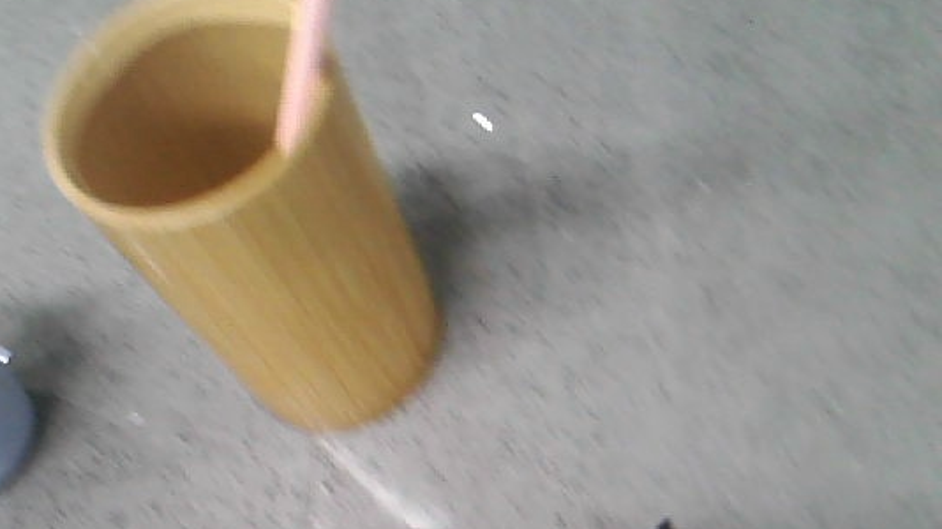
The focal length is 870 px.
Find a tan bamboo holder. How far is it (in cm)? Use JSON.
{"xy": [284, 256], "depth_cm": 23.0}
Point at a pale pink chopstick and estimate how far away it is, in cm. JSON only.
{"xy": [313, 22], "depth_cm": 20.3}
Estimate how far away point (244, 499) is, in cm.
32.4
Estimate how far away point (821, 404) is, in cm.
27.9
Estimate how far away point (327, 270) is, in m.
0.244
